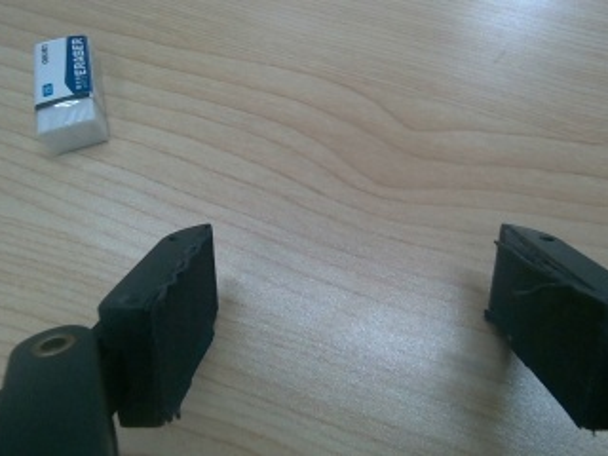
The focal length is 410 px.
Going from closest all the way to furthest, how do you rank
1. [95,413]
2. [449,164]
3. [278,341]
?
[95,413] → [278,341] → [449,164]

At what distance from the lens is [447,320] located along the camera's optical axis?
4.10 inches

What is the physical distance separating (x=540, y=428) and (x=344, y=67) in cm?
12.6

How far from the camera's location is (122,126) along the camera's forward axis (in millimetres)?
139

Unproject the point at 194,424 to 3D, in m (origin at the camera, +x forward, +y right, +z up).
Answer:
(0.095, -0.025, -0.045)

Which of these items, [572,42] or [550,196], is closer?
[550,196]

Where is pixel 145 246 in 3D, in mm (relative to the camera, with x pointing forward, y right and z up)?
(117, -44, -5)

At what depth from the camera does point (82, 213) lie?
0.404 feet

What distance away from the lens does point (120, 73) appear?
152mm

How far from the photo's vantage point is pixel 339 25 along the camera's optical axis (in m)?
0.162

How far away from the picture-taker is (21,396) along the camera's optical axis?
0.052 m

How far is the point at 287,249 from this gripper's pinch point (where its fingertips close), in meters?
0.017

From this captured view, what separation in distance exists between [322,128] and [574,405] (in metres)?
0.101

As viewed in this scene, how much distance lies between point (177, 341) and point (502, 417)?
0.075 meters

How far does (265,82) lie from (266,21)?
0.034 m

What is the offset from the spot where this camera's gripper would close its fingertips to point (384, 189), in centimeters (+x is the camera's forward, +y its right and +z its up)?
(1.2, 1.2, 1.8)

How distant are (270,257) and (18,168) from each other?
0.087 meters

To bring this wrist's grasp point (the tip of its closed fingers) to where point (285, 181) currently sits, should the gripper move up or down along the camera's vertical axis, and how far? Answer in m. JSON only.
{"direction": "up", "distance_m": 0.021}

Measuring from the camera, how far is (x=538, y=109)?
0.137m

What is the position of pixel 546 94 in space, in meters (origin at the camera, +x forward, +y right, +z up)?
(0.141, 0.085, 0.047)

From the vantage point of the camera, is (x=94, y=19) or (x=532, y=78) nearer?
(x=532, y=78)

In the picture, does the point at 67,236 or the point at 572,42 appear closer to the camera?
the point at 67,236

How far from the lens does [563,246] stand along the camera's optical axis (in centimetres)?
7.7

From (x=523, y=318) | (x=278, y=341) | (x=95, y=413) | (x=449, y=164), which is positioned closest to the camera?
(x=95, y=413)

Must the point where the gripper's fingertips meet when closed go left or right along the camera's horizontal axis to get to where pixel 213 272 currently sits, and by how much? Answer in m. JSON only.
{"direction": "left", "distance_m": 0.032}

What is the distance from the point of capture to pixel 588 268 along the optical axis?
0.069 metres

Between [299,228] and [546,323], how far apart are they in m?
0.067
